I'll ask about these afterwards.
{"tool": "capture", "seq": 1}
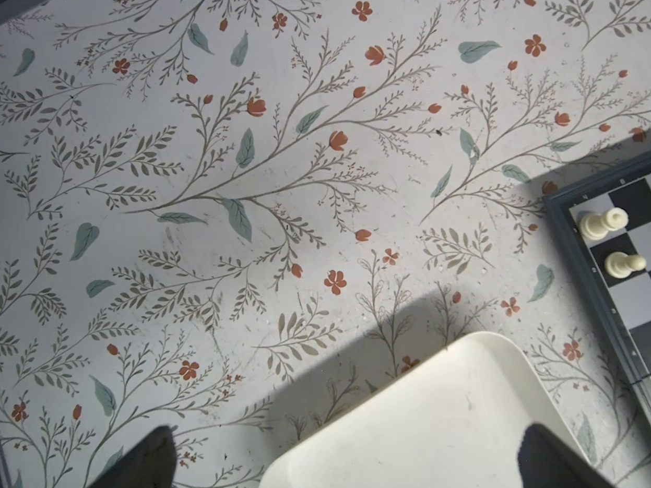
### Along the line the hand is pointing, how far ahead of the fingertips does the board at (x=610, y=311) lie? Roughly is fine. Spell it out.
Twelve centimetres

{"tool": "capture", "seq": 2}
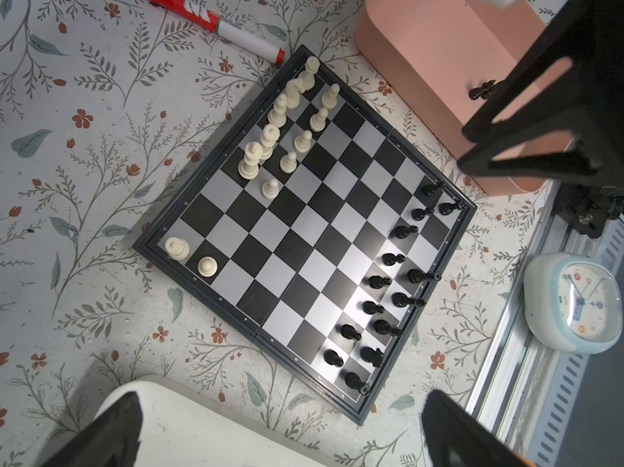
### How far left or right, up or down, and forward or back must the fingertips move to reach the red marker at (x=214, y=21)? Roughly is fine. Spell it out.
Left six centimetres / up fourteen centimetres / forward twenty-eight centimetres

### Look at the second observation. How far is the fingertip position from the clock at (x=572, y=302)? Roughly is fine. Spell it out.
Thirty-nine centimetres

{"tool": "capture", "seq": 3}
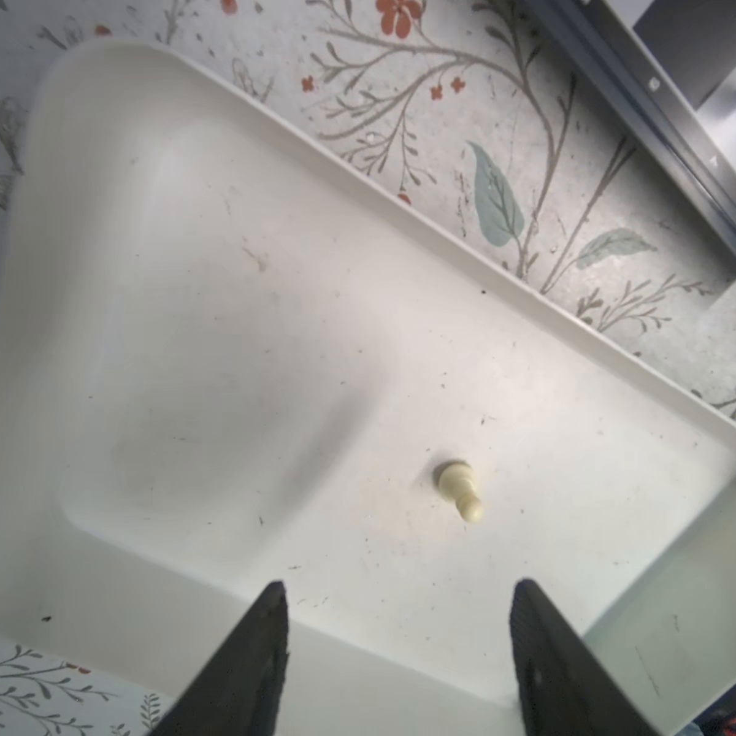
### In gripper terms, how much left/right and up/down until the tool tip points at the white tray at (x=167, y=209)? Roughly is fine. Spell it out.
Left seven centimetres / up seven centimetres

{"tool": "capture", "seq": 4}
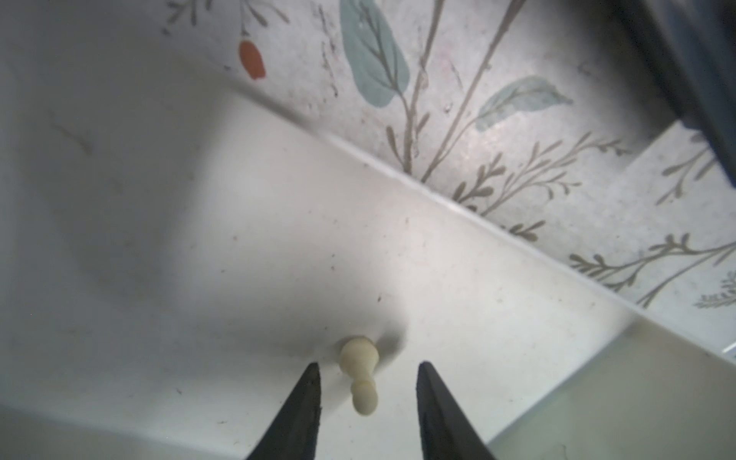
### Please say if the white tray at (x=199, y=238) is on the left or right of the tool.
Left

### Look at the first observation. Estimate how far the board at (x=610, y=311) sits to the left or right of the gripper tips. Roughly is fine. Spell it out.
Right eighteen centimetres

